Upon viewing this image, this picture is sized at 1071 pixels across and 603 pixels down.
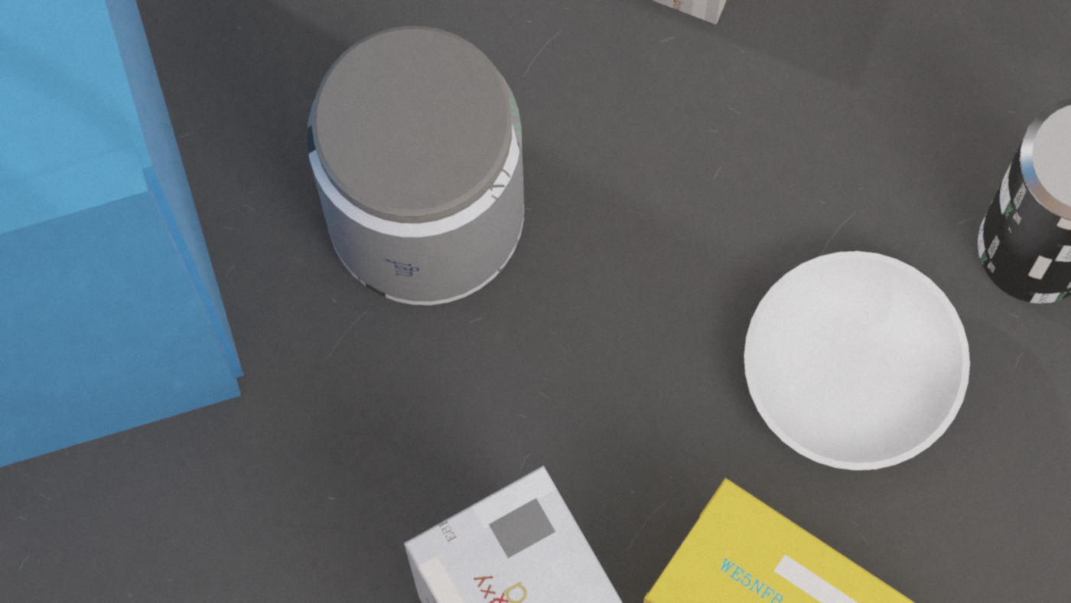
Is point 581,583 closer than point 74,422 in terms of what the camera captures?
Yes

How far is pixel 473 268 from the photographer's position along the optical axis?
1.271 meters

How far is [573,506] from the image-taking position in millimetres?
1287

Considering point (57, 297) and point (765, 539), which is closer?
point (57, 297)

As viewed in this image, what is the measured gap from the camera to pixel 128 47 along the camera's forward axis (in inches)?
43.81

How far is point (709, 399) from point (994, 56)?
20.6 cm

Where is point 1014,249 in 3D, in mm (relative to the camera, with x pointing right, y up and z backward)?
(203, 22, -1252)

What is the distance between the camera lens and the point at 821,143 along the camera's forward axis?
132.9 centimetres

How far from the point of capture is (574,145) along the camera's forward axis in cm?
133.0

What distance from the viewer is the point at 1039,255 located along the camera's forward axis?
1238 millimetres

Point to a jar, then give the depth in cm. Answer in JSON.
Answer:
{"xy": [418, 164], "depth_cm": 118.8}

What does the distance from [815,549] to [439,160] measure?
21.9cm

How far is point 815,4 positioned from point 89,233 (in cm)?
43.9

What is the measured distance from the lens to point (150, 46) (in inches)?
52.88

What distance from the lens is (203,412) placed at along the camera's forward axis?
1.299 meters

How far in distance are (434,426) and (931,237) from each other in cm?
23.6

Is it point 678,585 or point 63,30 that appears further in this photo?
point 678,585

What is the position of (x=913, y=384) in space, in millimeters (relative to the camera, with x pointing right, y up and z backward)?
(165, -36, -1295)
